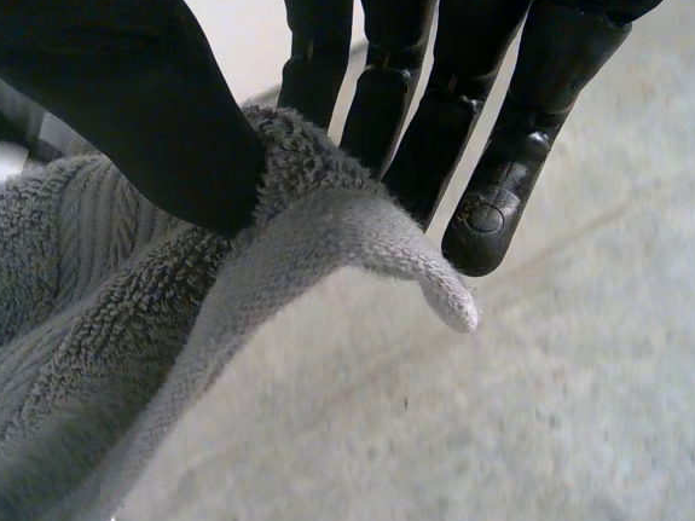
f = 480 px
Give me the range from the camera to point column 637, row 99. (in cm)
80.3cm.
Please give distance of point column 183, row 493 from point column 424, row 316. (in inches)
16.5in.
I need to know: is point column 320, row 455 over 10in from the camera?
Yes.
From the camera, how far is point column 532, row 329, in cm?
66.6cm.
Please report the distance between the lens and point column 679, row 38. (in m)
0.845m.
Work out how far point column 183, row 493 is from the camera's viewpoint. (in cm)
64.0cm.
